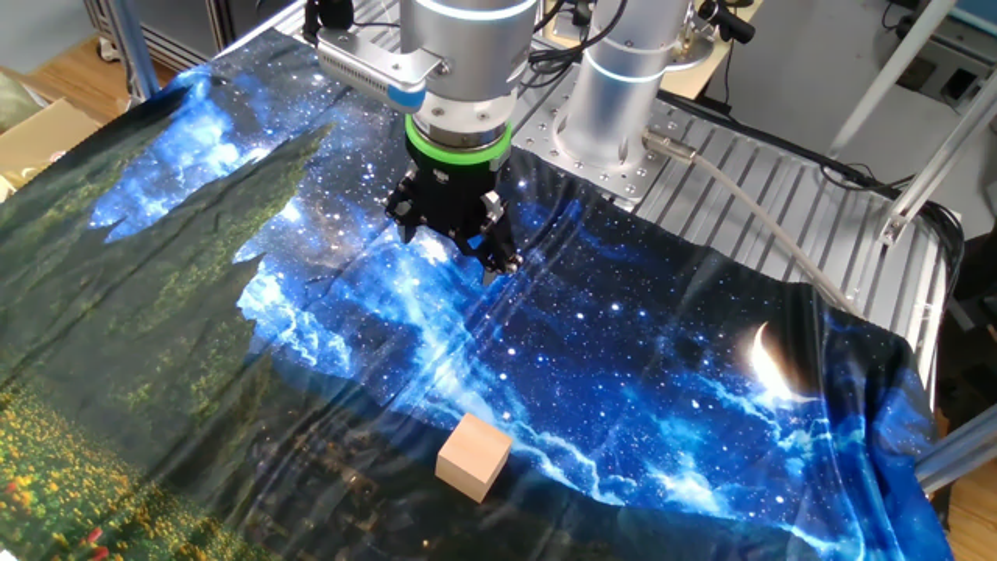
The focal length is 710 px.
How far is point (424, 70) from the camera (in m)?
0.511
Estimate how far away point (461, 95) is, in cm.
51.7
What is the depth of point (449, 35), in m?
0.479
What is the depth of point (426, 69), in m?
0.509
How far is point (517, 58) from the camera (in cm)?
51.2
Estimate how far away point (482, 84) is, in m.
0.512
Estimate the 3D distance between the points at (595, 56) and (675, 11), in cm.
13.0
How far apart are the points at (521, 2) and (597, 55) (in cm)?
58.0
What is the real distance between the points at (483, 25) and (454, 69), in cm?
3.7
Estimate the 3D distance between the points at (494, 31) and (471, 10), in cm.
2.9
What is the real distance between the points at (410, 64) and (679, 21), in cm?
57.6
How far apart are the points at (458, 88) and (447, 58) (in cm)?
2.6
